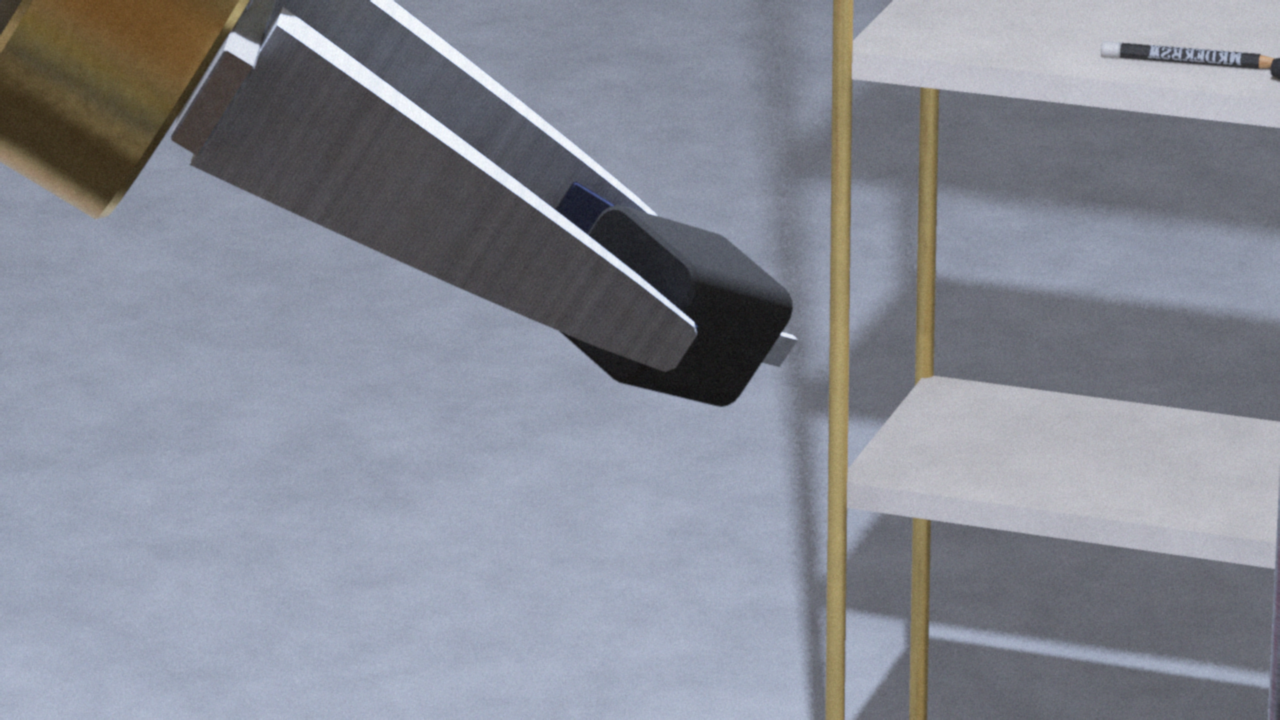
- camera range to point <5, 174>: 3.97 meters
- the charger seen at <707, 296> z-depth: 0.91 meters
- camera-nearest of point <349, 105> and point <501, 638>: Point <349, 105>
- closest between point <689, 388> and point <268, 206>: Point <689, 388>
- Euclidean distance the charger seen at <707, 296> to point <501, 638>: 2.29 meters
- distance from point <268, 206> to point <5, 174>: 0.22 meters
- depth to point <539, 382>: 3.57 meters
